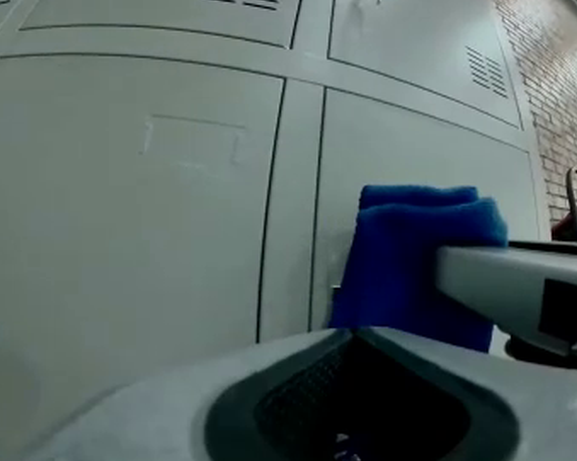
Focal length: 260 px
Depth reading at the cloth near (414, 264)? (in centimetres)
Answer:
11.8
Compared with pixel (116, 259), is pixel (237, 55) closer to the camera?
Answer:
No
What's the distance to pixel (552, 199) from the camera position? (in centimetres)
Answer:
75.6
